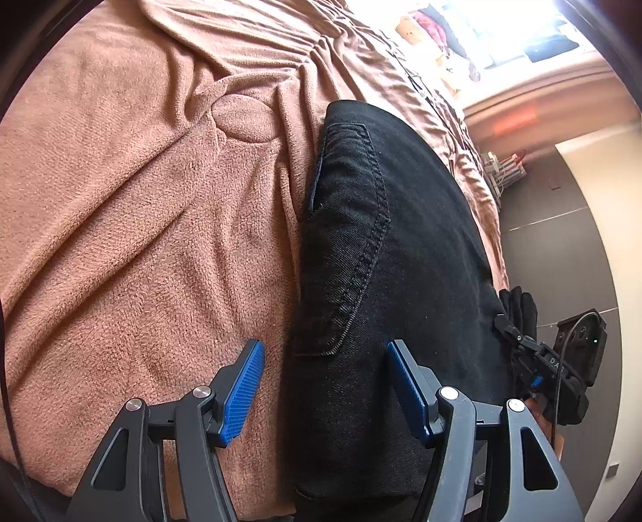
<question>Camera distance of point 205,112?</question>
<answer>I'd say 12.2 centimetres.</answer>
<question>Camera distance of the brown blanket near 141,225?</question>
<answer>I'd say 8.7 centimetres.</answer>
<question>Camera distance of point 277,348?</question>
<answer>I'd say 12.3 centimetres.</answer>
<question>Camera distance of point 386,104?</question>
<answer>I'd say 33.3 centimetres.</answer>
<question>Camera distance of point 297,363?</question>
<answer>I'd say 9.7 centimetres.</answer>
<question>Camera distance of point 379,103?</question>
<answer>I'd say 31.5 centimetres.</answer>
